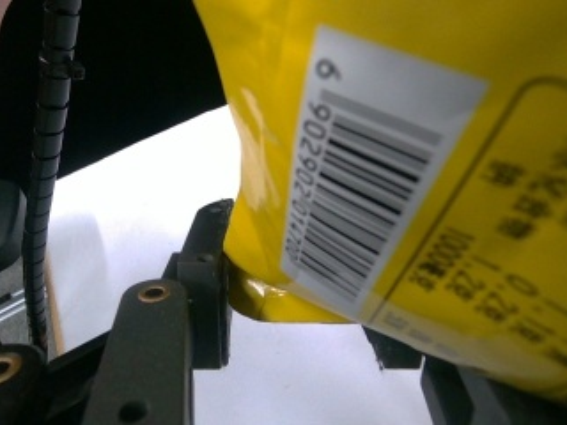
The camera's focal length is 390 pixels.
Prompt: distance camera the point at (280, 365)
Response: roughly 20.4 centimetres

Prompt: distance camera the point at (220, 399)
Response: roughly 19.6 centimetres

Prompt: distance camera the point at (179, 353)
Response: roughly 5.9 centimetres

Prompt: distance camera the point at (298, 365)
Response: roughly 20.3 centimetres

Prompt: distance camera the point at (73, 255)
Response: roughly 28.0 centimetres

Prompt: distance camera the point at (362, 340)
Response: roughly 20.7 centimetres

